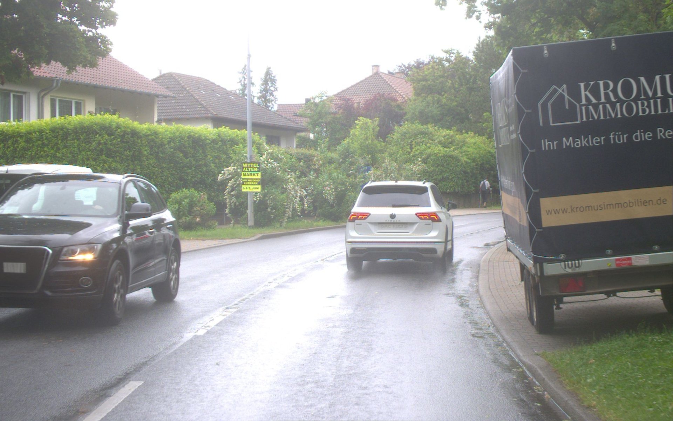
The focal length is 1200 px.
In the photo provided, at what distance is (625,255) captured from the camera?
10.9 meters

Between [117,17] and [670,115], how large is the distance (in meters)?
14.0

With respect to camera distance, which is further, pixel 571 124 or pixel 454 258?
pixel 454 258

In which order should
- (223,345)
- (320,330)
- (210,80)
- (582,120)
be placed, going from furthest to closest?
(210,80), (320,330), (223,345), (582,120)

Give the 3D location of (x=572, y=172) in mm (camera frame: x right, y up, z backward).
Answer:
(2160, 302, -10865)

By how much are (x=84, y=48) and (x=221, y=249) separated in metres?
7.64

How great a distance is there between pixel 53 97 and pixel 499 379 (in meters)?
41.5

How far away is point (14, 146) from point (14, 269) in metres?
25.5

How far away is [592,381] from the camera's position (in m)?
8.94

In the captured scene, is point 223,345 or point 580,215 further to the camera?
point 223,345

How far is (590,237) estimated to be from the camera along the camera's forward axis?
35.7 ft

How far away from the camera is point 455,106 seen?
7933cm

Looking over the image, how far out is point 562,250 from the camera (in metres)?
10.9

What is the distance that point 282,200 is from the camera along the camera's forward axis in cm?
3686

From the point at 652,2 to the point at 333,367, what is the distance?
27.9 metres

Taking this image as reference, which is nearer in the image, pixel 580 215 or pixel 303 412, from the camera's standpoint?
pixel 303 412

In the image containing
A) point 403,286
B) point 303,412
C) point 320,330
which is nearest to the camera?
point 303,412

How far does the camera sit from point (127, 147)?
3604 cm

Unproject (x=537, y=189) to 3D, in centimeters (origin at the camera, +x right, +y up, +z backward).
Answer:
(183, 15, -1083)

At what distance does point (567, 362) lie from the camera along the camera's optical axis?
32.9 ft

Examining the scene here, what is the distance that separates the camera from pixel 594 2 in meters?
31.6

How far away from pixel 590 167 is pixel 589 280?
39.8 inches

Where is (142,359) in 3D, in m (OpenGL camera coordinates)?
(-1.68, -1.34, -10.52)
